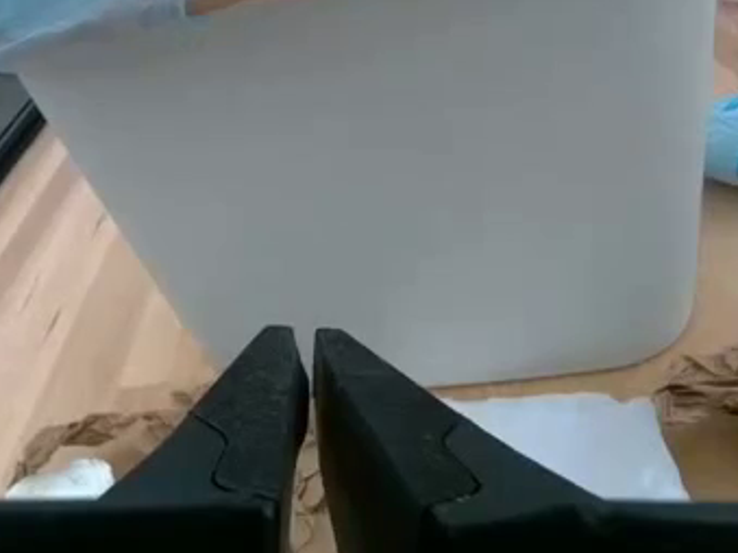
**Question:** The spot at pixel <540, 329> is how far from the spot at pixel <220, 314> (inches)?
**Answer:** 4.4

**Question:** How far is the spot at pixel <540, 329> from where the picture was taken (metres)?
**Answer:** 0.254

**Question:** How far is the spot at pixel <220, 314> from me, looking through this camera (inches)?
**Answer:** 10.1

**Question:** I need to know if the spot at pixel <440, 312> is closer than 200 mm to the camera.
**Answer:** No

